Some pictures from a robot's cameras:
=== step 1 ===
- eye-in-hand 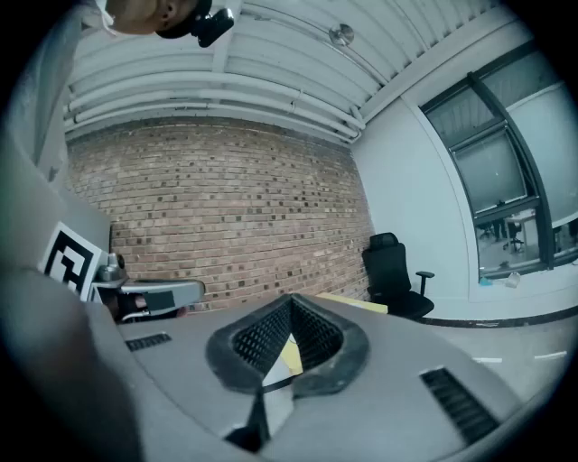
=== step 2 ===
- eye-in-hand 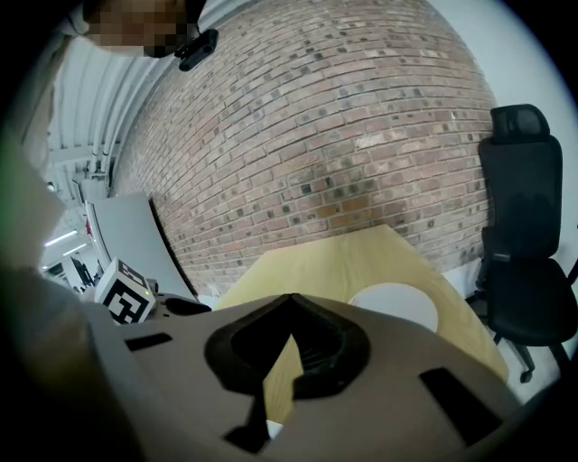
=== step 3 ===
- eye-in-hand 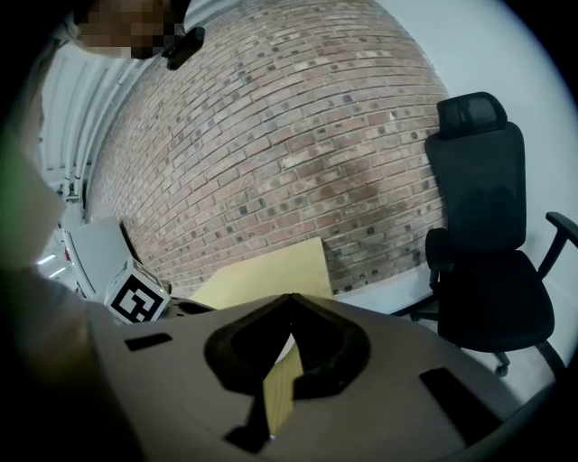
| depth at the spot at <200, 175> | 23.8 inches |
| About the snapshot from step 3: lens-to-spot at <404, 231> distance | 22.2 inches |
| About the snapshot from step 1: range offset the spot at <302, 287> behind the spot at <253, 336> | 40.0 inches |
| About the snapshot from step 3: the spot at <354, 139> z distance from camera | 19.1 inches |
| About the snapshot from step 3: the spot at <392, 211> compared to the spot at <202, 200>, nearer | the spot at <392, 211> |
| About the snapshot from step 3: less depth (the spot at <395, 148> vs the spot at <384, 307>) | the spot at <395, 148> |
